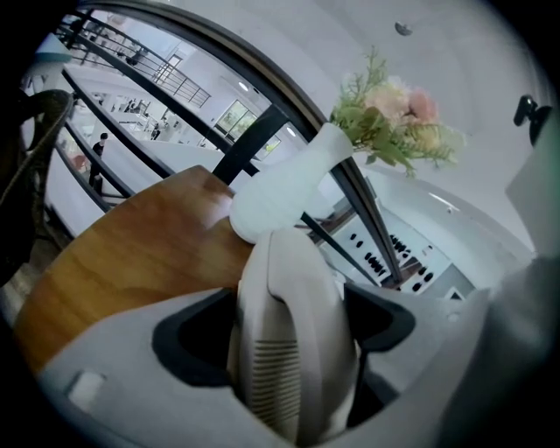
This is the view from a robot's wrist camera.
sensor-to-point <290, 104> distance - 0.266 meters
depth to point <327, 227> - 2.546 meters
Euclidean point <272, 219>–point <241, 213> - 0.043 meters
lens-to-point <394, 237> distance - 3.229 meters
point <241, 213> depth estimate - 0.172 meters
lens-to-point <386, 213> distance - 3.804 meters
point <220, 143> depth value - 0.297 meters
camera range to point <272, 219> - 0.171 meters
